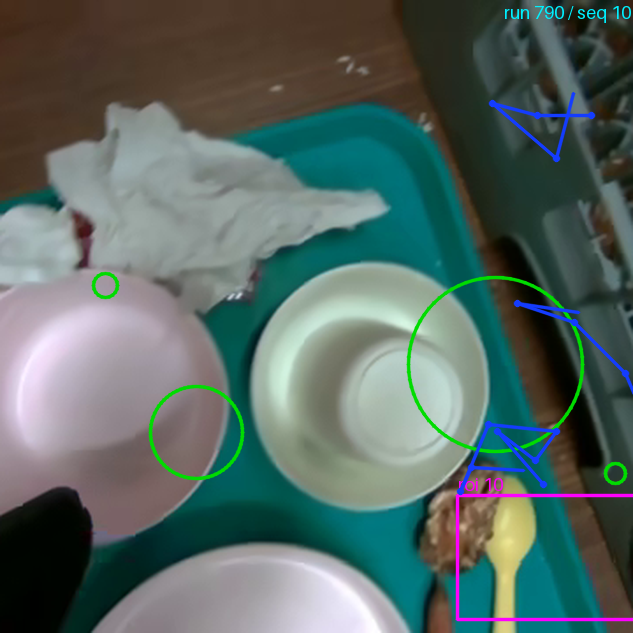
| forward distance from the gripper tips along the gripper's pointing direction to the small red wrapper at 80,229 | 16.2 centimetres |
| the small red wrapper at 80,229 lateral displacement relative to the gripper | 11.9 centimetres left |
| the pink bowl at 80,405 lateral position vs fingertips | 14.2 centimetres left |
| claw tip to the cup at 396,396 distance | 14.4 centimetres |
